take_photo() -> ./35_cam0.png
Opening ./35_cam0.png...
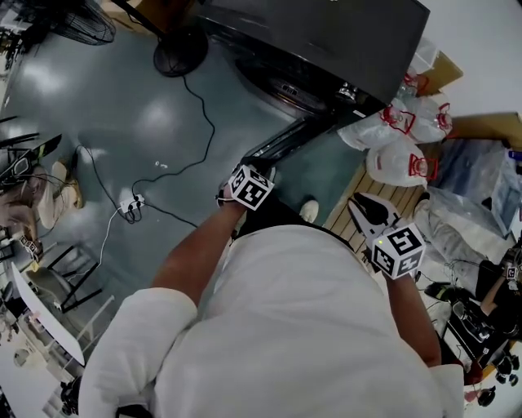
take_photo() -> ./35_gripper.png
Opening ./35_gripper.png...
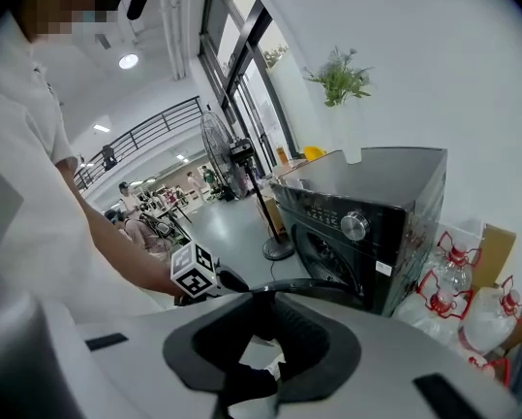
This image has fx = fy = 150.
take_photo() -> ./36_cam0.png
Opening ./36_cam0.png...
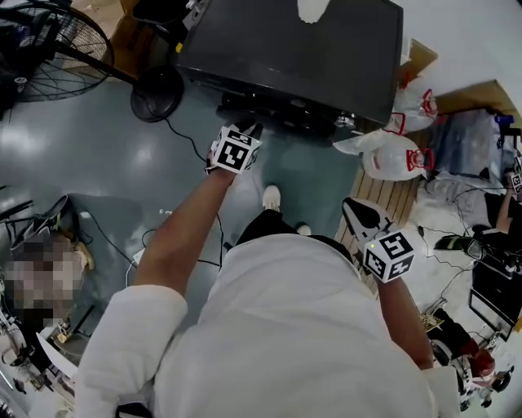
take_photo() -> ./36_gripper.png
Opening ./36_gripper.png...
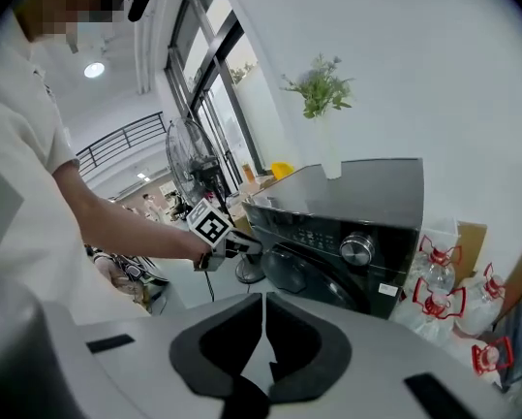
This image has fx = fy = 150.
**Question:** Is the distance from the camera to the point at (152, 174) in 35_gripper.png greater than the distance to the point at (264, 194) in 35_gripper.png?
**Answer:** yes

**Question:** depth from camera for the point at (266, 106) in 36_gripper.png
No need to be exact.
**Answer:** 1.5 meters or so.

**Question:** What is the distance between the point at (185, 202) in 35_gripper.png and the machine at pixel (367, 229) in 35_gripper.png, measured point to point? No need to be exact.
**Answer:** 5.6 meters

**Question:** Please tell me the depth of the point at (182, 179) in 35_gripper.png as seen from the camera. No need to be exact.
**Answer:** 5.1 meters, roughly.

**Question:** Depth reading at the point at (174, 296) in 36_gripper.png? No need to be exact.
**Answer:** The depth is 1.4 meters.

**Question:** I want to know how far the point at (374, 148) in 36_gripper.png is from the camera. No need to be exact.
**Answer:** 0.6 meters or so.

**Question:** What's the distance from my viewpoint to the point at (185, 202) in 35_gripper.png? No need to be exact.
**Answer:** Around 5.0 meters.

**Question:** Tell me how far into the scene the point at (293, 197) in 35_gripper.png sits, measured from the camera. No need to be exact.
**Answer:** 0.5 meters from the camera.

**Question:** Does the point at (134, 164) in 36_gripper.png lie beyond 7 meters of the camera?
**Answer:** no

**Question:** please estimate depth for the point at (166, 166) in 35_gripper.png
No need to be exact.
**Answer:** Depth: 4.7 meters.

